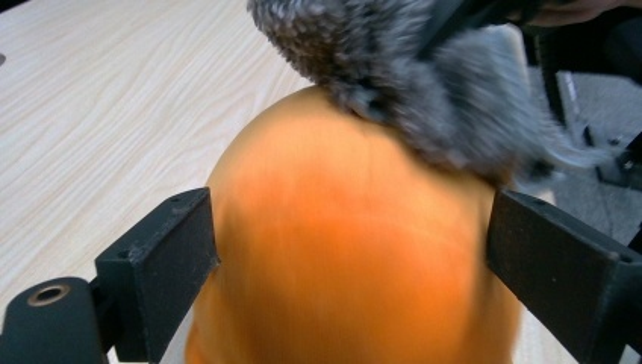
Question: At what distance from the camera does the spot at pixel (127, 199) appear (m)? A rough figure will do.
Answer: 0.21 m.

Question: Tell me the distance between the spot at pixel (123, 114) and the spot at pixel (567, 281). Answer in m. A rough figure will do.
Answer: 0.31 m.

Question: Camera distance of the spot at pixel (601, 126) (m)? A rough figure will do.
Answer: 1.26 m.

